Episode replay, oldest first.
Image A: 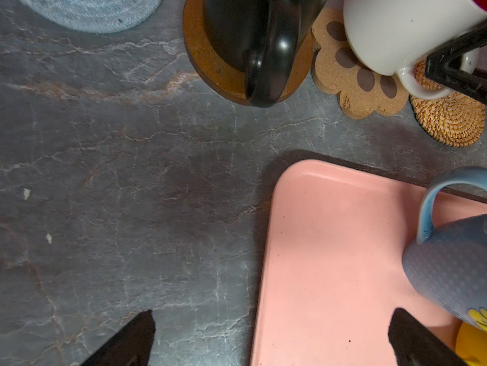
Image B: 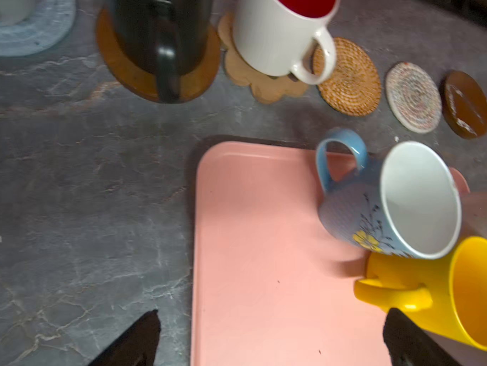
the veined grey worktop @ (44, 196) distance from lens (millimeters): 206
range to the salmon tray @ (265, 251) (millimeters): 235
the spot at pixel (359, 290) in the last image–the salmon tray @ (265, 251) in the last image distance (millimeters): 92
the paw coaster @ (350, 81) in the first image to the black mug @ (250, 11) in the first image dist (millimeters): 123
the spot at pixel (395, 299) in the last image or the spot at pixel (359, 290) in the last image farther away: spot at pixel (359, 290) in the last image
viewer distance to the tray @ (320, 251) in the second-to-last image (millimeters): 187
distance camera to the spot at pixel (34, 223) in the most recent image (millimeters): 201
